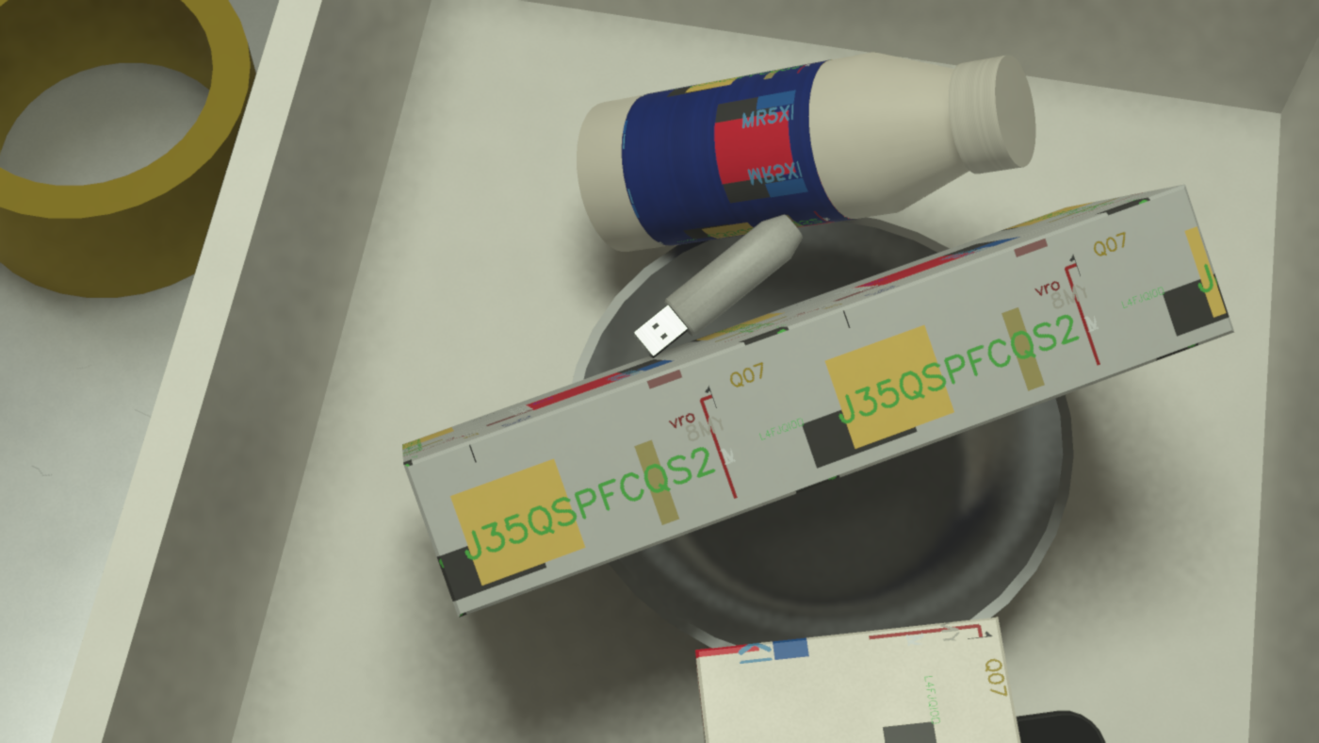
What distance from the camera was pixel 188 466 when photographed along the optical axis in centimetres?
51.0

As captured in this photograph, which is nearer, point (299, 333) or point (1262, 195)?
point (299, 333)

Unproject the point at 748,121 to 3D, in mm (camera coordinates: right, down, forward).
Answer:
(24, -68, 587)

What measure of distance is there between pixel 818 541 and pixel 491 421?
124mm

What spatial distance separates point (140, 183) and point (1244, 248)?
33.6 cm

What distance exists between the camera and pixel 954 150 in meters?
0.570

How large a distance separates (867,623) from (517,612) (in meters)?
0.099

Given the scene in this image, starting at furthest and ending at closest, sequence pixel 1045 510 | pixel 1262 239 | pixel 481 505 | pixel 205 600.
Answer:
1. pixel 1262 239
2. pixel 1045 510
3. pixel 205 600
4. pixel 481 505

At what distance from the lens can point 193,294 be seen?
1.724 feet

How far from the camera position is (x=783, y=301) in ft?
2.116

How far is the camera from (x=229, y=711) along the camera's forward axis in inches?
23.13

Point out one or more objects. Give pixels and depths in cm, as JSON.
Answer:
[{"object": "box", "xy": [812, 393], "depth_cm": 50.3}]

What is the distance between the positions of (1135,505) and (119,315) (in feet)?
1.021

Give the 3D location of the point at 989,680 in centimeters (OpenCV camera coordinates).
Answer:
(7.9, 7.4, 51.3)

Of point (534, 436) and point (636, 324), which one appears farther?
point (636, 324)

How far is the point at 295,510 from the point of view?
627 mm

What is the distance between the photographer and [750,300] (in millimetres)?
643

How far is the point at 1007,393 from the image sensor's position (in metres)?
0.509
